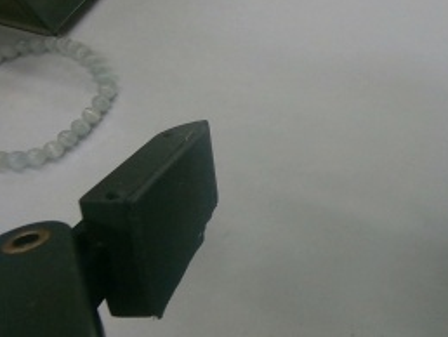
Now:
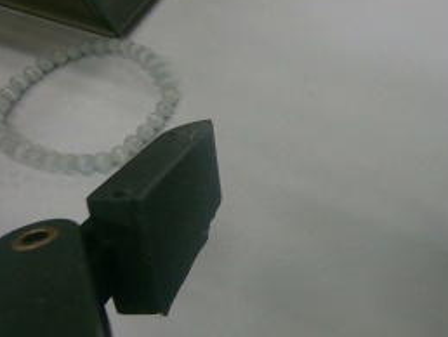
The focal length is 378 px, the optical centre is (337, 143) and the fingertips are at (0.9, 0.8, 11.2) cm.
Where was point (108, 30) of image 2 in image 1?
[44, 28]
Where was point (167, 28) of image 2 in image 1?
[107, 26]
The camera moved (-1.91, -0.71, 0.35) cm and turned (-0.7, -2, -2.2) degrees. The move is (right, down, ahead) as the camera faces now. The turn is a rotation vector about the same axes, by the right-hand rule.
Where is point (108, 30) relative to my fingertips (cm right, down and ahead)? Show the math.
In image 1: (44, 28)
Lens distortion: small
Without the rotation = (44, 28) rotated by (0.7, 2, 2.2) degrees = (68, 15)
Disparity in x = 68 - 108 = -40 px
Pixels from centre = 68 - 337 = -269 px
Depth = (focal length * move right - pixels from centre * move ahead) / disparity = (378 * (-1.91) - (-269) * 0.35) / (-40) = (-721.98 - (-94.15)) / (-40) = -627.83 / (-40) = 15.7 cm
Right of the camera = (x - centre x) * depth / focal length = (108 - 337) * 15.7 / 378 = -9.5 cm
Down from the camera = (y - centre y) * depth / focal length = (30 - 143) * 15.7 / 378 = -4.7 cm
From the fingertips = (right, down, depth) - fingertips = (-9.5, -4.7, 15.7) - (0.9, 0.8, 11.2) = (-10.4, -5.5, 4.5) cm
Would closing now pinch that exact spot? no
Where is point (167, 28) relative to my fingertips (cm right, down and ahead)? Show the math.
In image 1: (107, 26)
Lens distortion: small
Without the rotation = (107, 26) rotated by (0.7, 2, 2.2) degrees = (128, 15)
Disparity in x = 128 - 167 = -39 px
Pixels from centre = 128 - 337 = -209 px
Depth = (focal length * move right - pixels from centre * move ahead) / disparity = (378 * (-1.91) - (-209) * 0.35) / (-39) = (-721.98 - (-73.15)) / (-39) = -648.83 / (-39) = 16.6 cm
Right of the camera = (x - centre x) * depth / focal length = (167 - 337) * 16.6 / 378 = -7.5 cm
Down from the camera = (y - centre y) * depth / focal length = (28 - 143) * 16.6 / 378 = -5.1 cm
From the fingertips = (right, down, depth) - fingertips = (-7.5, -5.1, 16.6) - (0.9, 0.8, 11.2) = (-8.4, -5.9, 5.4) cm
Would closing now pinch that exact spot? no
